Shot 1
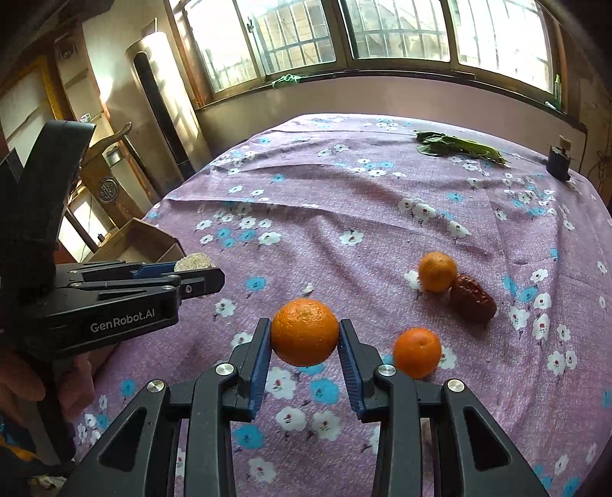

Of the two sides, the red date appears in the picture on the right.
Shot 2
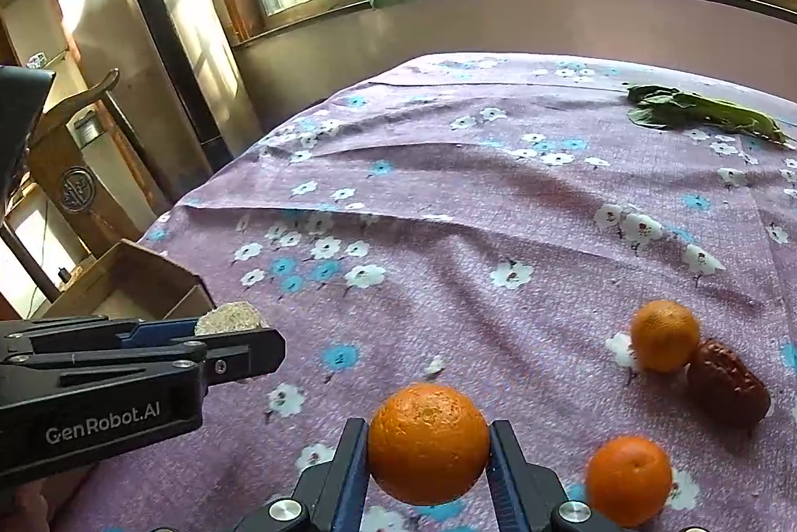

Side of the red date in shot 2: right.
